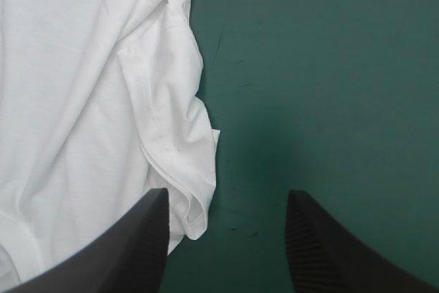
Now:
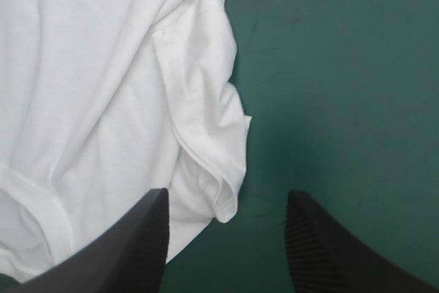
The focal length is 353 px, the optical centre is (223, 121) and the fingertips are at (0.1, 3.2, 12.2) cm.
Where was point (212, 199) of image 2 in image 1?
[182, 216]
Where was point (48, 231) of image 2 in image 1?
[16, 258]
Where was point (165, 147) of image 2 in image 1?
[134, 166]
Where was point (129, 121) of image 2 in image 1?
[97, 140]
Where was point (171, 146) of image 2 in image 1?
[140, 164]
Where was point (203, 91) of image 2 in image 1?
[170, 107]
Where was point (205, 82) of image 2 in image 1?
[171, 98]
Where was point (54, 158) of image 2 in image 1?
[20, 182]
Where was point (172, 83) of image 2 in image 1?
[138, 100]
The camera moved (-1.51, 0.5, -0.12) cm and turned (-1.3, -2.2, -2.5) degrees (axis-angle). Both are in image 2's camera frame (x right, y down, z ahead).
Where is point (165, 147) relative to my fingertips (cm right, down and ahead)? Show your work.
Same point in image 1: (134, 166)
Lens distortion: small
Without the rotation = (134, 166) rotated by (1.3, 2.2, 2.5) degrees = (147, 154)
Parallax in x = 147 - 165 = -18 px
Pixels from centre = 147 - 223 = -76 px
Depth = (focal length × move right - pixels from centre × move ahead) / parallax = (353 × (-1.51) - (-76) × (-0.12)) / (-18) = (-533.03 - 9.12) / (-18) = -542.15 / (-18) = 30.1 cm
Right of the camera = (x - centre x) × depth / focal length = (165 - 223) × 30.1 / 353 = -4.9 cm
Down from the camera = (y - centre y) × depth / focal length = (147 - 121) × 30.1 / 353 = 2.2 cm
From the fingertips = (right, down, depth) - fingertips = (-4.9, 2.2, 30.1) - (0.1, 3.2, 12.2) = (-5.0, -1.0, 17.9) cm
Between the fingers? no
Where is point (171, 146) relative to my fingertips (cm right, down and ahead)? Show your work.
Same point in image 1: (140, 164)
Lens distortion: small
Without the rotation = (140, 164) rotated by (1.3, 2.2, 2.5) degrees = (153, 152)
Parallax in x = 153 - 171 = -18 px
Pixels from centre = 153 - 223 = -70 px
Depth = (focal length × move right - pixels from centre × move ahead) / parallax = (353 × (-1.51) - (-70) × (-0.12)) / (-18) = (-533.03 - 8.4) / (-18) = -541.43 / (-18) = 30.1 cm
Right of the camera = (x - centre x) × depth / focal length = (171 - 223) × 30.1 / 353 = -4.4 cm
Down from the camera = (y - centre y) × depth / focal length = (146 - 121) × 30.1 / 353 = 2.1 cm
From the fingertips = (right, down, depth) - fingertips = (-4.4, 2.1, 30.1) - (0.1, 3.2, 12.2) = (-4.5, -1.1, 17.9) cm
Between the fingers? no
